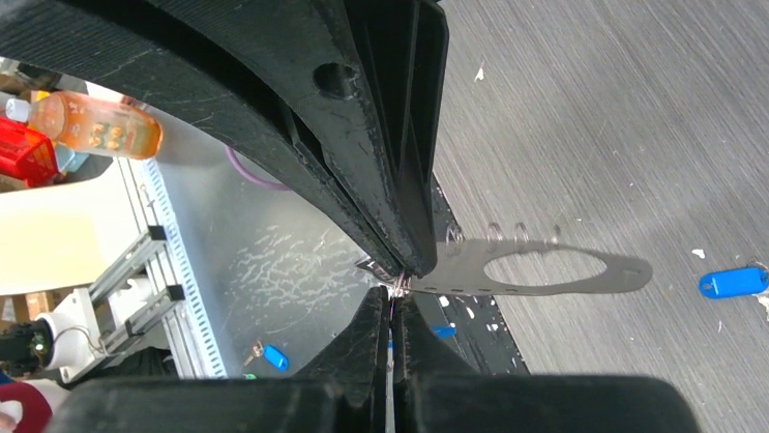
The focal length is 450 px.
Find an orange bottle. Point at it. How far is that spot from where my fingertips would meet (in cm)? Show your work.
Where the fingertips would meet: pixel (393, 298), depth ≈ 14.9 cm
Orange bottle: pixel (105, 128), depth ≈ 70.3 cm
Forward = object depth - fingertip depth = 70.3 - 14.9 = 55.4 cm
Right of the fingertips ≈ -46.9 cm
Down from the fingertips ≈ -20.0 cm
Distance = √(forward² + right² + down²) = √(55.4² + (-46.9)² + (-20.0)²) = 75.3 cm
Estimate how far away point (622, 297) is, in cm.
42.3
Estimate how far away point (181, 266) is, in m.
0.769
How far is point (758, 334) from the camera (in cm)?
37.1
